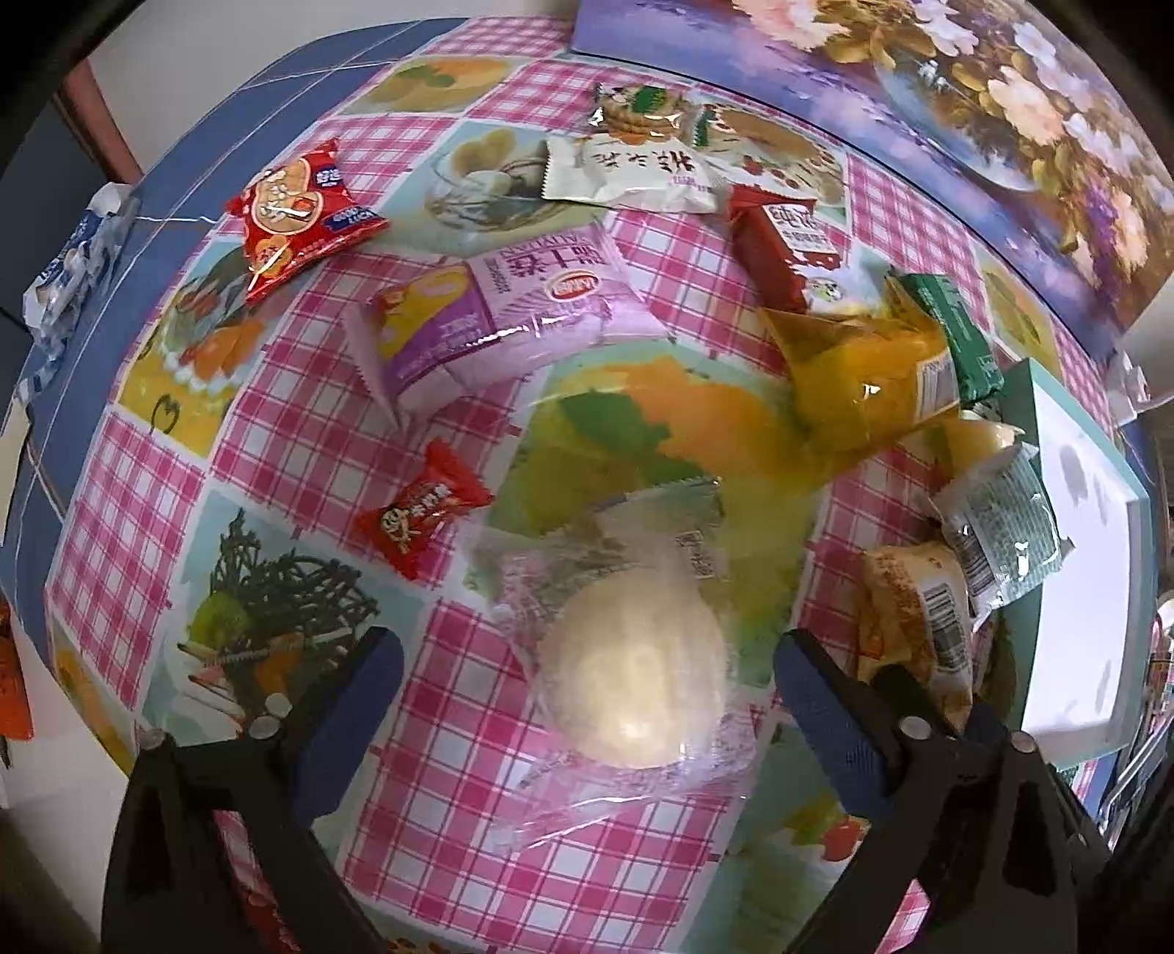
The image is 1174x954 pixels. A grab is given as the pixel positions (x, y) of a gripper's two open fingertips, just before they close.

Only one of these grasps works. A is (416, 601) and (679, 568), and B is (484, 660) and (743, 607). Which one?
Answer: B

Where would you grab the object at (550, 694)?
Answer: [[481, 671], [751, 636]]

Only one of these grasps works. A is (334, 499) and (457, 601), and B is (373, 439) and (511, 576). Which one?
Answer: A

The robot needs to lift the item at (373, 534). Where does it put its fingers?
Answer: [[346, 583], [515, 440]]

